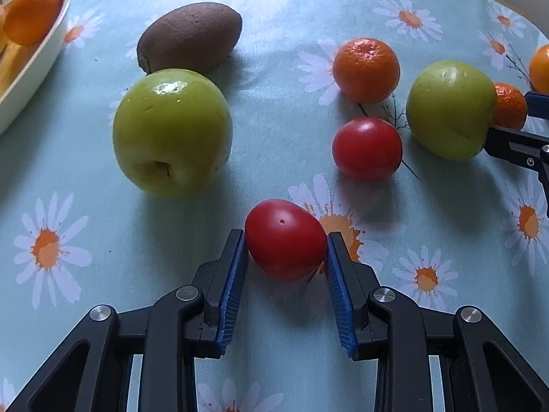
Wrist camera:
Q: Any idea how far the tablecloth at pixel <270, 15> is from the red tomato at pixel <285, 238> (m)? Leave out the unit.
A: 0.164
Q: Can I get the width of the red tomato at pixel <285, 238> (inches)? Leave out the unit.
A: 1.3
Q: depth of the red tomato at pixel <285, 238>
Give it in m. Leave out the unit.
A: 0.104
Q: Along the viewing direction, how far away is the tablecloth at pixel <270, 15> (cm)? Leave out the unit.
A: 19.6
